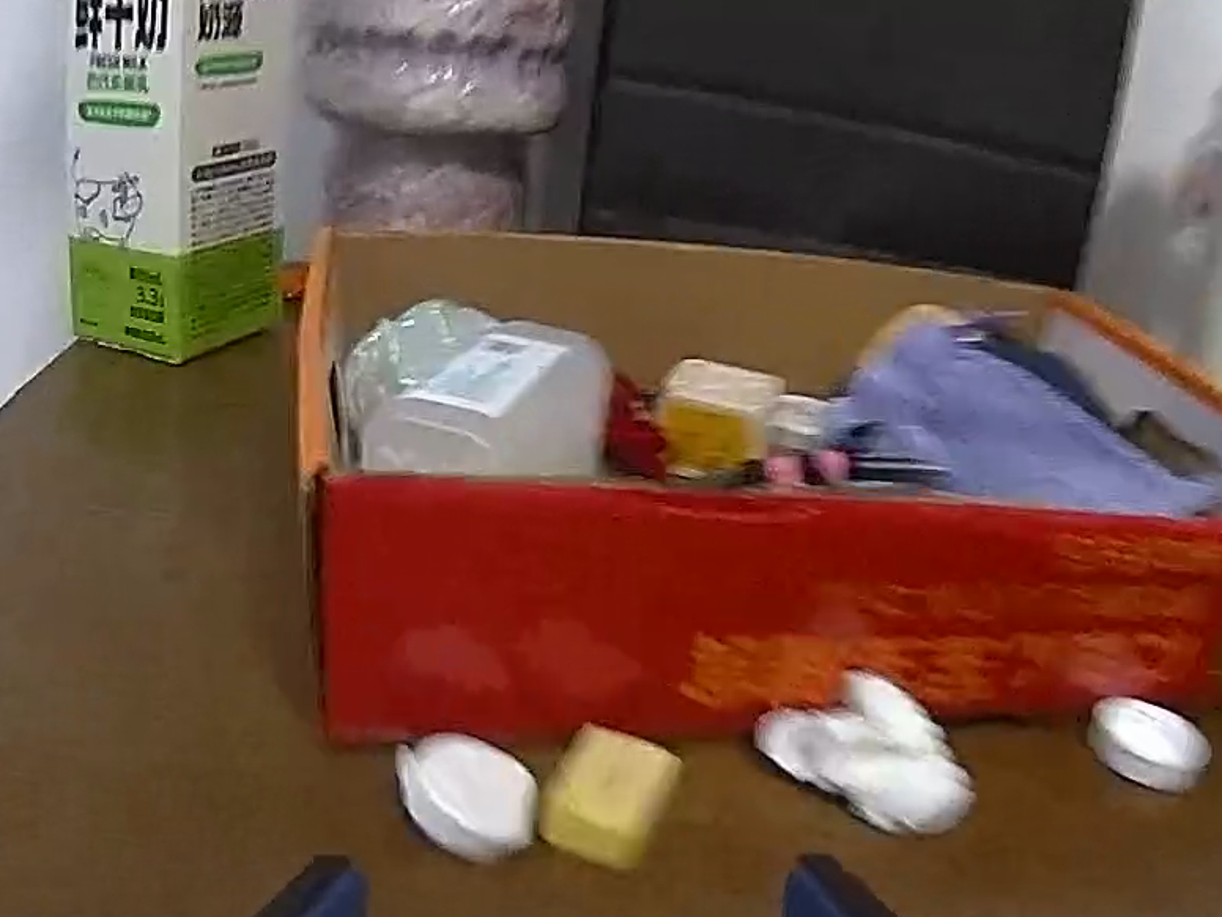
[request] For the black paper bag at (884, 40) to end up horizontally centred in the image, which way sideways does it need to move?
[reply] Left
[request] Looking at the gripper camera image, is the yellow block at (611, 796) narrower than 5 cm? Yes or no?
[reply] Yes
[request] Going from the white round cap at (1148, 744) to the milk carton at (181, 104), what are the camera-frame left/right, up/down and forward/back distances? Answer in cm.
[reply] 31.3 cm to the left, then 23.4 cm up, then 12.6 cm forward
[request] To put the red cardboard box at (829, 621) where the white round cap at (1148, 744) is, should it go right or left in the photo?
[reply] Right
